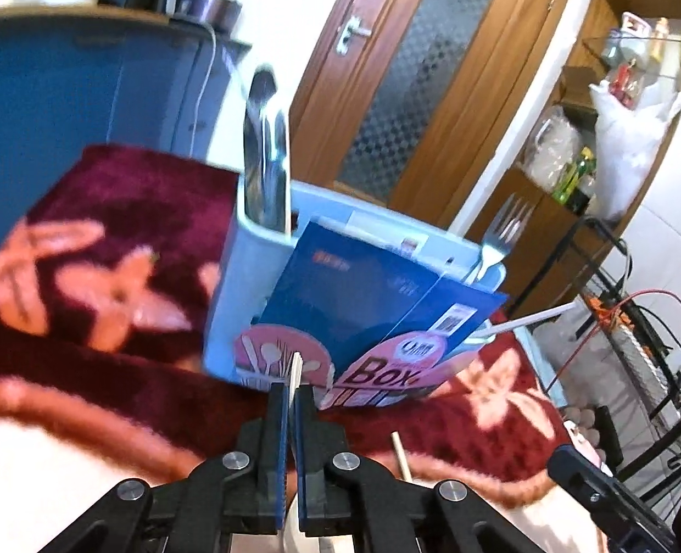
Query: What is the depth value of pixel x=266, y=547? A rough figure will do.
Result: 12cm
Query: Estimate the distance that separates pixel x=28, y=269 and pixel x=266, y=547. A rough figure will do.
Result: 24cm
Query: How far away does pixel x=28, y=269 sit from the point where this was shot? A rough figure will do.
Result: 17cm
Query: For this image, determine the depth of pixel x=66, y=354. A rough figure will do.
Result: 14cm
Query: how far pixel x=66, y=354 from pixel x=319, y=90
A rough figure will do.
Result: 138cm
